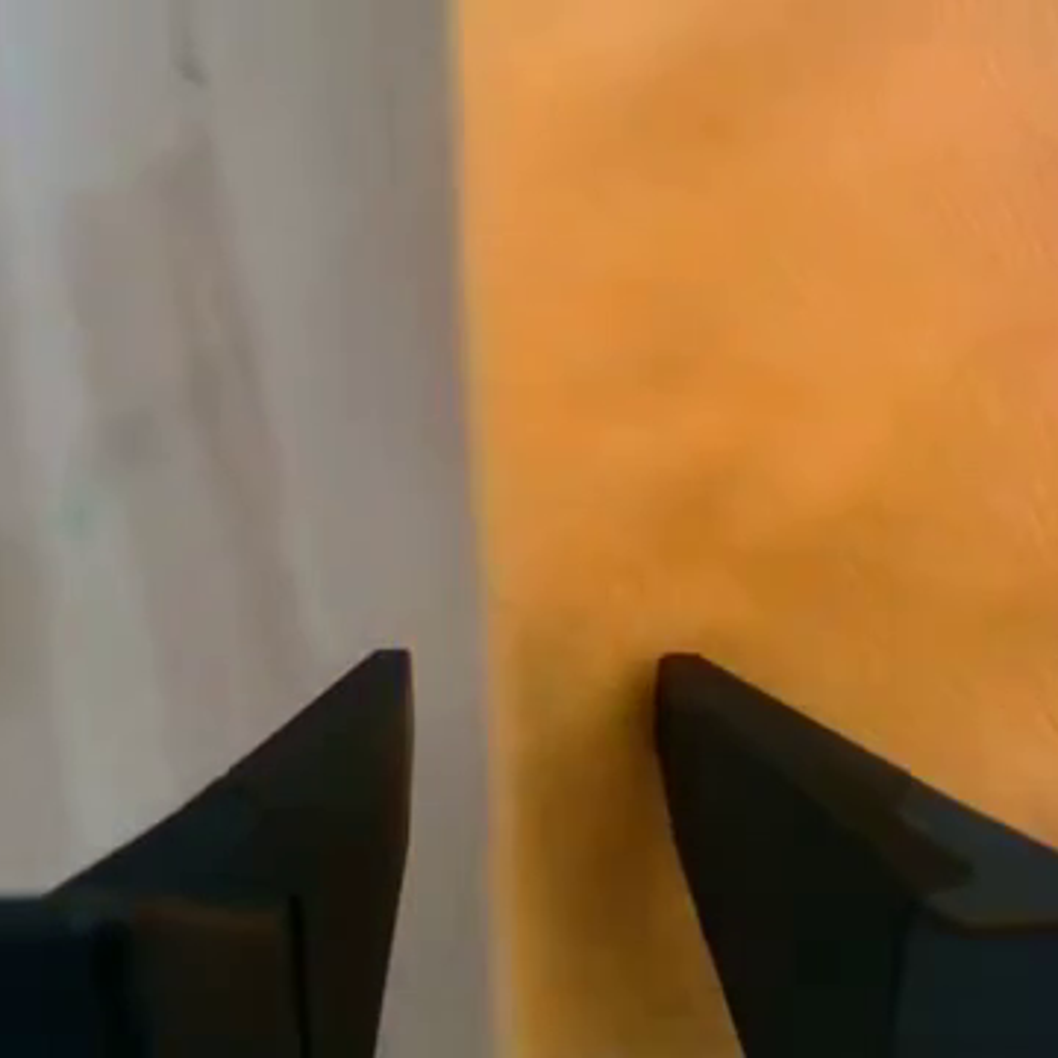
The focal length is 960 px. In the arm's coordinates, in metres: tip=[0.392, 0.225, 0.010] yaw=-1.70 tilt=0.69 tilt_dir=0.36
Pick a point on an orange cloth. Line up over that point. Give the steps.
Orange cloth: pixel (938, 263)
Going straight down, the gripper lands at: (592, 700)
Offset right in the image ~ 0.046 m
Offset up in the image ~ 0.054 m
Image right, in the arm's axes = (cos(yaw), sin(yaw)) = (cos(-1.70), sin(-1.70)) = (-0.129, -0.992)
Image up, in the arm's axes = (-sin(yaw), cos(yaw)) = (0.992, -0.129)
Move = offset right * image right + offset up * image up = 0.046 * (-0.129, -0.992) + 0.054 * (0.992, -0.129) = (0.048, -0.053) m
Goal = tip + move = (0.392, 0.225) + (0.048, -0.053) = (0.440, 0.172) m
Distance to move = sqrt(0.048**2 + (-0.053)**2) = 0.072 m
Lined up before moving (within 0.02 m)? 0.072 >= 0.02, so no
